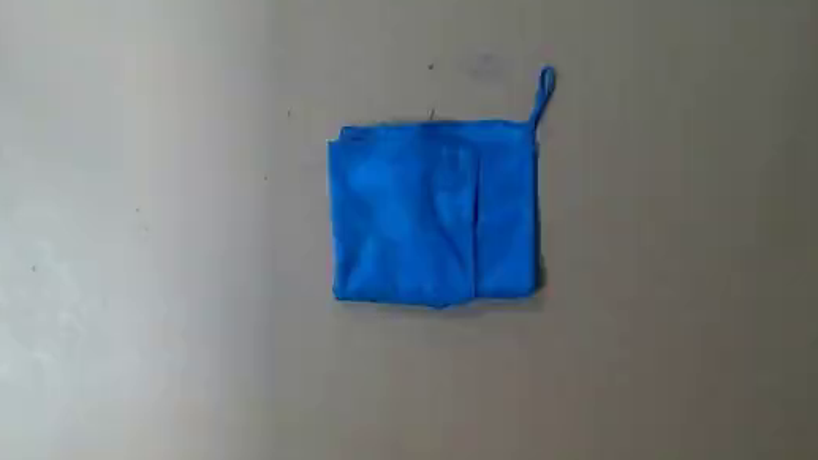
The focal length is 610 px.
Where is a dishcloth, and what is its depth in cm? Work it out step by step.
Position in the image: (432, 217)
Edges: (329, 195), (538, 185)
Apparent size = sqrt((538 - 329)^2 + (195 - 185)^2) = 209 px
Actual size: about 17.2 cm
Depth = focal length * actual size / apparent size = 610 * 17.2 / 209 = 50.2 cm
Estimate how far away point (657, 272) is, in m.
0.517
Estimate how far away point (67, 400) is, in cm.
56.4
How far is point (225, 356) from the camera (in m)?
0.548
